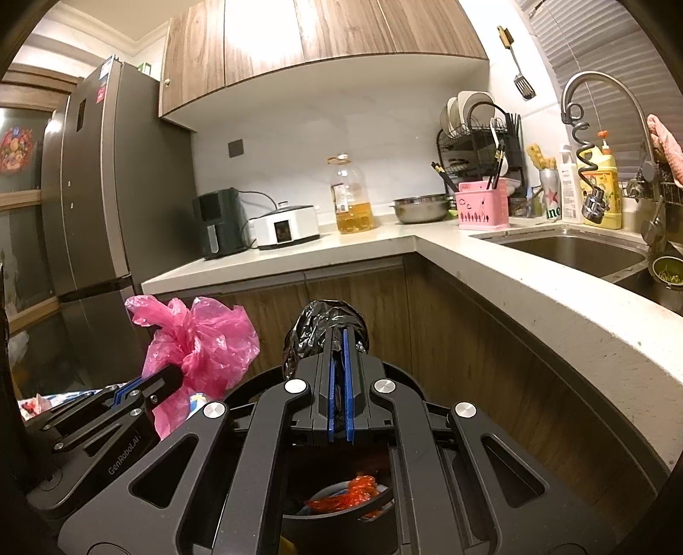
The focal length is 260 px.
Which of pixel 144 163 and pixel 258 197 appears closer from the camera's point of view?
pixel 144 163

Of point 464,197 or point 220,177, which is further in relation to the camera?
point 220,177

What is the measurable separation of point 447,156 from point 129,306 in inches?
53.93

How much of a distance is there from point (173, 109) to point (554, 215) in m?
1.561

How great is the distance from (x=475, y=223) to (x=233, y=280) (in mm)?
731

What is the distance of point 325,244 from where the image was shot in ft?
2.665

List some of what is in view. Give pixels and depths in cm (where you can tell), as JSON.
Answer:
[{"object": "pale L-shaped counter", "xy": [533, 273], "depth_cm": 23.9}, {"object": "crumpled black plastic bag", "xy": [318, 331], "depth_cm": 14.1}, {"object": "tall fridge", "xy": [89, 205]}, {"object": "sink", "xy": [567, 252]}]

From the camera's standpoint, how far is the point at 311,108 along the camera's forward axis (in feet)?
3.745

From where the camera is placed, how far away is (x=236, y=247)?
3.583ft

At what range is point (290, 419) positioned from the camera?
0.237ft

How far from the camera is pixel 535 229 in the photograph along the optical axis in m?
0.557

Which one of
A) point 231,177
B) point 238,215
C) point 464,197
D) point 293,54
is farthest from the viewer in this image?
point 231,177

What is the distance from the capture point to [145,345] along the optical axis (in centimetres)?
73.9

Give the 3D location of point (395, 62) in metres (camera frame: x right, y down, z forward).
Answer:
(0.244, -0.896, 0.822)

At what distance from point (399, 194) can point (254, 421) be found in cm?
128.1

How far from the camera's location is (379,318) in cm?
78.7

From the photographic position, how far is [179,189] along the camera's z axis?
3.520 feet

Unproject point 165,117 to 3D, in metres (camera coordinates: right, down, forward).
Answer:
(-0.812, -0.723, 0.854)
